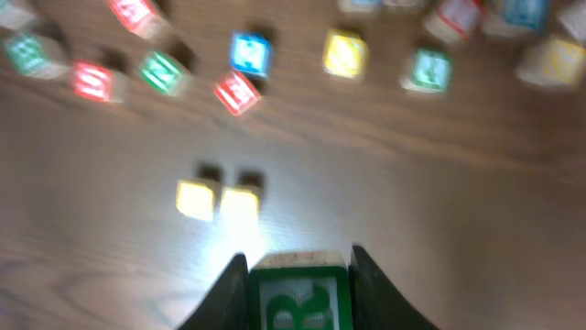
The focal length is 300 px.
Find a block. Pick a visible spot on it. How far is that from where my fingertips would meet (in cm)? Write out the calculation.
Where the fingertips would meet: at (289, 272), depth ≈ 9.5 cm
Block: at (236, 93), depth ≈ 27.4 cm
Forward = object depth - fingertip depth = 27.4 - 9.5 = 17.9 cm
Right of the fingertips ≈ -4.9 cm
Down from the fingertips ≈ -10.0 cm
Total distance = sqrt(forward^2 + right^2 + down^2) = sqrt(17.9^2 + (-4.9)^2 + (-10.0)^2) = 21.1 cm
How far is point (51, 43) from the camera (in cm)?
29.1
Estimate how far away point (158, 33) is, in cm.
29.7
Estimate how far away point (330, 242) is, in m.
0.326
